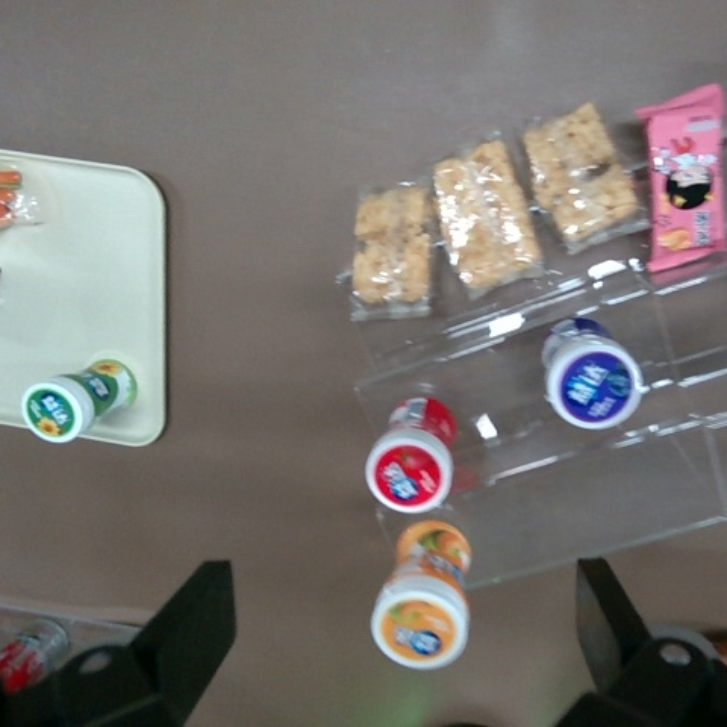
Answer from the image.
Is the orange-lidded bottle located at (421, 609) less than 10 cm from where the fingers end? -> no
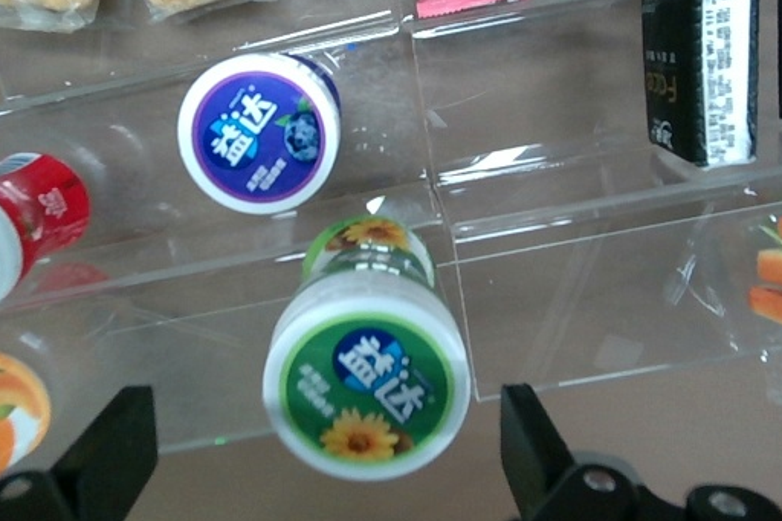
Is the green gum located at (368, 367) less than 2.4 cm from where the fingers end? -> yes
